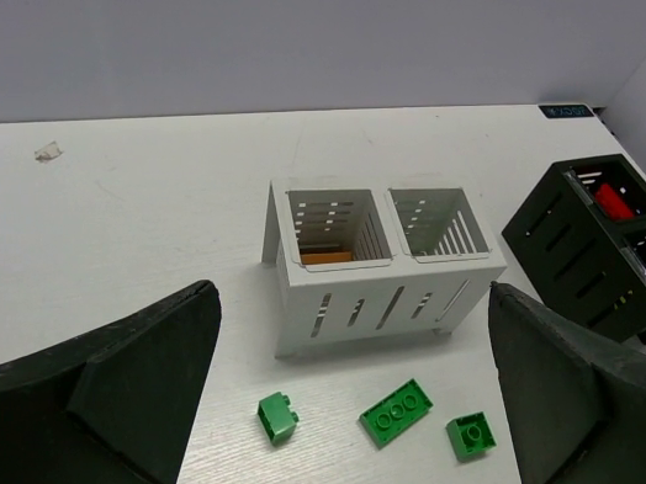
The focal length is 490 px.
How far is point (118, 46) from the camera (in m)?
0.509
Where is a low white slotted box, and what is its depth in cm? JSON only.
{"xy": [425, 258], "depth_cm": 39.6}
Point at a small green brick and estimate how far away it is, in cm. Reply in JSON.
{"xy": [407, 405], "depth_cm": 44.2}
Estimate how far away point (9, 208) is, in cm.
47.5
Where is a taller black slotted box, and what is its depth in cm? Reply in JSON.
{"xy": [609, 259], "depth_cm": 47.2}
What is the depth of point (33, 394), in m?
0.069
